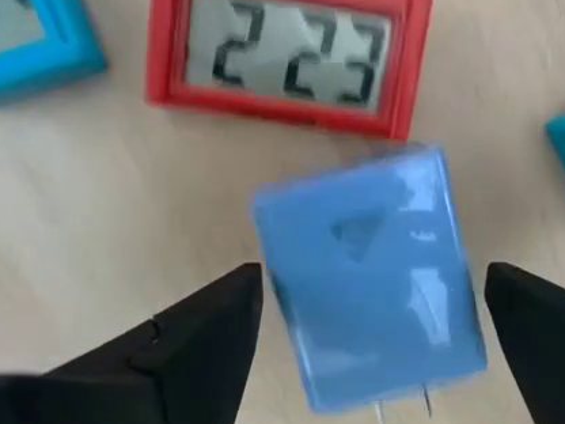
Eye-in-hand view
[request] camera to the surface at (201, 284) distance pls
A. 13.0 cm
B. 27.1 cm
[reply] A
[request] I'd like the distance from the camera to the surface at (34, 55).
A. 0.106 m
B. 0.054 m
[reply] A
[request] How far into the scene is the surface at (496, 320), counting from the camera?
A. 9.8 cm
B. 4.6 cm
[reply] A
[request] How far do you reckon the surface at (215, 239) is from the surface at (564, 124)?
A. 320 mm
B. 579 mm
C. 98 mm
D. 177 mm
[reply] C
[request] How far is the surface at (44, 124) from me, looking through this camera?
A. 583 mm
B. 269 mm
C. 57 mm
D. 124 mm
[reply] D
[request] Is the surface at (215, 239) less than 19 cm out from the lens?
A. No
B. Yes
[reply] B
